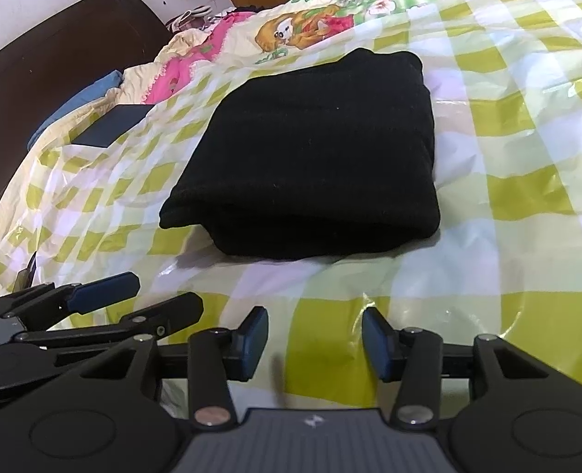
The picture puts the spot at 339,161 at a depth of 22 centimeters.
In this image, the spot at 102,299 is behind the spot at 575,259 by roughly 8 centimeters.
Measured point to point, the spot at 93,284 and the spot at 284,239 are 13 centimeters apart.
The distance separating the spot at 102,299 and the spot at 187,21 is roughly 175 centimeters.
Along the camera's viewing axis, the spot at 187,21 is 147 centimeters out.
